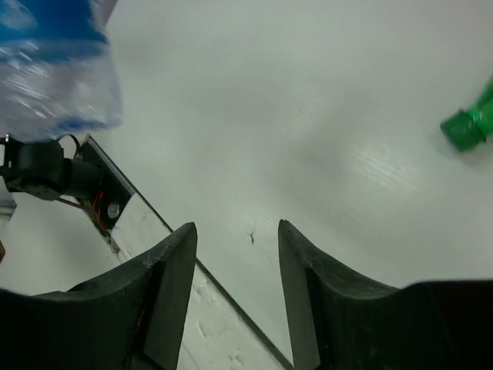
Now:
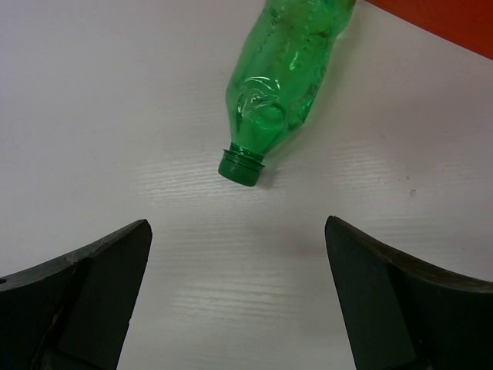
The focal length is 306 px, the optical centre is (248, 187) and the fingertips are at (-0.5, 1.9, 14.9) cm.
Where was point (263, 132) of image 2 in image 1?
out of view
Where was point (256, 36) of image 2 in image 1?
out of view
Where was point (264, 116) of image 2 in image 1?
out of view
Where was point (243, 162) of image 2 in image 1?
[473, 129]
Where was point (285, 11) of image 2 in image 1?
out of view
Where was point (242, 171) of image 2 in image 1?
[464, 136]
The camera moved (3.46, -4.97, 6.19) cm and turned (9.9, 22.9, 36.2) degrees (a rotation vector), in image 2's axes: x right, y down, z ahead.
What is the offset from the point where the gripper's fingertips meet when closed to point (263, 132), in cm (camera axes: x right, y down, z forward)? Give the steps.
In image 1: out of view, so can't triangulate
Estimated depth ~ 20.9 cm
Right of the camera = (x - centre x) * depth / focal length = (263 - 248) * 20.9 / 306 = 1.0 cm
Down from the camera = (y - centre y) * depth / focal length = (132 - 187) * 20.9 / 306 = -3.8 cm
From the fingertips = (right, down, depth) - fingertips = (1.0, -3.8, 20.9) - (-0.5, 1.9, 14.9) = (1.5, -5.7, 6.0) cm
Between the fingers? no
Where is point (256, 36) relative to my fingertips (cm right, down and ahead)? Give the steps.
In image 1: out of view, so can't triangulate
Estimated depth ~ 20.9 cm
Right of the camera = (x - centre x) * depth / focal length = (256 - 248) * 20.9 / 306 = 0.5 cm
Down from the camera = (y - centre y) * depth / focal length = (36 - 187) * 20.9 / 306 = -10.3 cm
From the fingertips = (right, down, depth) - fingertips = (0.5, -10.3, 20.9) - (-0.5, 1.9, 14.9) = (1.0, -12.2, 6.0) cm
Between the fingers? no
